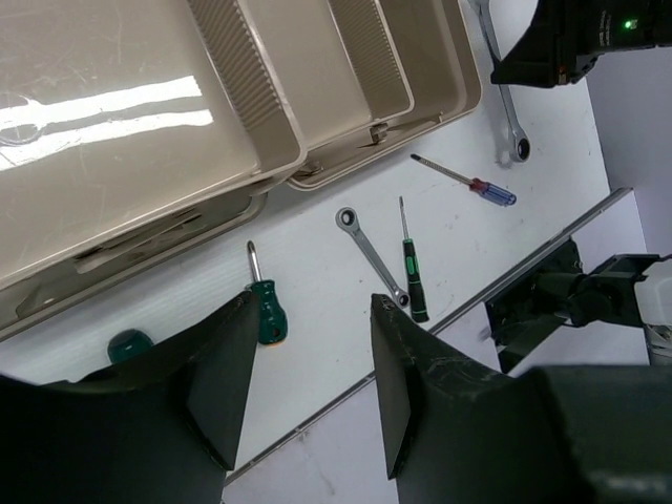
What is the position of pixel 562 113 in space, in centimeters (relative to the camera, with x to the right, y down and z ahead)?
(34.3, -20.8, 59.8)

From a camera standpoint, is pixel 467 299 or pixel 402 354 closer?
pixel 402 354

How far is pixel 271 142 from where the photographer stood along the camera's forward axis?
0.173 meters

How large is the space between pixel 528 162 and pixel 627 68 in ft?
0.776

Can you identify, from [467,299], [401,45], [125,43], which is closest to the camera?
[125,43]

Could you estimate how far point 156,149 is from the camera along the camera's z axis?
170 millimetres

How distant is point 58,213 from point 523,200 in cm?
56.2

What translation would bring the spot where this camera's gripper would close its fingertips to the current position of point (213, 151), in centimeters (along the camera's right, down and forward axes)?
(-4.5, -6.3, 3.1)

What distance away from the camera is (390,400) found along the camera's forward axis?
102 mm

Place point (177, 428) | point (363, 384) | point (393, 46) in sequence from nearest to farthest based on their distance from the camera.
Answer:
point (177, 428) < point (393, 46) < point (363, 384)

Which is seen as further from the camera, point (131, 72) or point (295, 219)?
point (295, 219)

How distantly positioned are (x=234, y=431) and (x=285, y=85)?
0.219 metres

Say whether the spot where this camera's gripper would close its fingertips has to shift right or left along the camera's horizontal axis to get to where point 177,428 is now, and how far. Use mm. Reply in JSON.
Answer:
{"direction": "left", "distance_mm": 22}

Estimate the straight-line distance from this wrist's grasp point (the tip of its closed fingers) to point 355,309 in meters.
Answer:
0.307

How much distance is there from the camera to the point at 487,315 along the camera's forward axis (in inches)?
21.43

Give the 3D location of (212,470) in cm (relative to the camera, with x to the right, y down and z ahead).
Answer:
(-2.7, 5.0, 9.5)

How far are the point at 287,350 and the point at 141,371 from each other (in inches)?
13.64

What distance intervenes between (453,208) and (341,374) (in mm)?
241

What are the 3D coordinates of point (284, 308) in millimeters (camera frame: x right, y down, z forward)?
(-44, 52, 411)

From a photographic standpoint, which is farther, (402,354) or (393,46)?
(393,46)

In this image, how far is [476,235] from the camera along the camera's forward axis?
1.741 ft

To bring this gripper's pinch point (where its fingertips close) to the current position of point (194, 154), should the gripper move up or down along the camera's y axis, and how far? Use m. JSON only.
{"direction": "up", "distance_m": 0.060}

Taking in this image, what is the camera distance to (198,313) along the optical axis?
0.372 metres

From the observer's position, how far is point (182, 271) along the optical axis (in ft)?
1.192

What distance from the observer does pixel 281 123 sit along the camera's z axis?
6.24 inches

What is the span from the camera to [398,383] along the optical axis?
90mm

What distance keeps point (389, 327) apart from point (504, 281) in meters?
0.505
